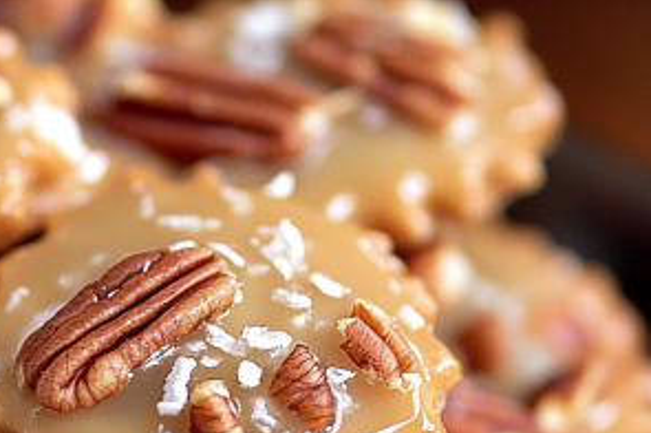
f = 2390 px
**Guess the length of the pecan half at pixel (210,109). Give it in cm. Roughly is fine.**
3 cm

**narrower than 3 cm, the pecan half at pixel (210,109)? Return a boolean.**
true

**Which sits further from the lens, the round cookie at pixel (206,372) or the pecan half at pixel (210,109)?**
the pecan half

